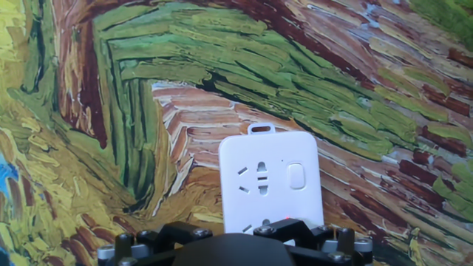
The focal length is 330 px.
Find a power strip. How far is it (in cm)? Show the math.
Location: (270, 174)
Edge pixels: (221, 181), (318, 173)
Span in the image = sqrt((318 - 221)**2 + (181 - 173)**2) = 97 px
True span ~ 7.1 cm
Distance = focal length * true span / span in the image = 330 * 7.1 / 97 = 24.2 cm
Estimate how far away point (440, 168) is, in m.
0.28
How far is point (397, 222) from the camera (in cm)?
28.1
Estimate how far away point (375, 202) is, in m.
0.28
